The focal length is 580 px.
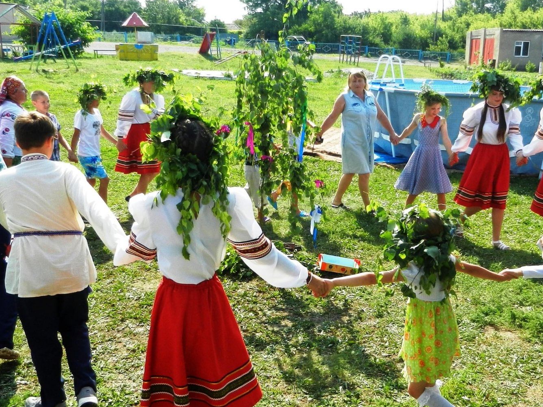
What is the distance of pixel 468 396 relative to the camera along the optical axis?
12.1ft

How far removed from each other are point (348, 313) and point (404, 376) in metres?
1.65

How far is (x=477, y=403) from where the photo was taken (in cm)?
360

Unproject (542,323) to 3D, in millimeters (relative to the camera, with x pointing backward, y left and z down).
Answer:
(-4558, -2190, 969)

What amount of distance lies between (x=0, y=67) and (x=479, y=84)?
2122 cm

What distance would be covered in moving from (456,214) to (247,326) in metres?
2.28

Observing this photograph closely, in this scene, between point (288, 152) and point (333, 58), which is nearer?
point (288, 152)

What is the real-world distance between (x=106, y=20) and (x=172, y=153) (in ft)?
224

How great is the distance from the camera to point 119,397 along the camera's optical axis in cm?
374

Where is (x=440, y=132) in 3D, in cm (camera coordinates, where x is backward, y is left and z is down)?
(-710, -210, -88)

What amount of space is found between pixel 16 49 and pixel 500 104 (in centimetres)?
2872

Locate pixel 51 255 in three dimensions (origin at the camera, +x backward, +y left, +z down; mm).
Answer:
(-3197, 1181, 279)

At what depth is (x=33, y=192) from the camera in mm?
3100

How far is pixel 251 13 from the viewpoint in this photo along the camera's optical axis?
7674cm

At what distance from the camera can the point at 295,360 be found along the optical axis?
13.6 feet

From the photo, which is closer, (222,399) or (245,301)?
(222,399)

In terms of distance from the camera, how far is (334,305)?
197 inches

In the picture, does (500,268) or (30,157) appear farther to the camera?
(500,268)

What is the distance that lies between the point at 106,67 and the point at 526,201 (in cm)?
2064

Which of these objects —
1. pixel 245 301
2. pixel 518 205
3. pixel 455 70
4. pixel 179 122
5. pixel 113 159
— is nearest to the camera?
pixel 179 122

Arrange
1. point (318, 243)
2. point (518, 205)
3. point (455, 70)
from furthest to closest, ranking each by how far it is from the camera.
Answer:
point (455, 70)
point (518, 205)
point (318, 243)

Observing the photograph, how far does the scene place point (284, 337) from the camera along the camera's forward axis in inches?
176

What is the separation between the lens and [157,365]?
9.12ft
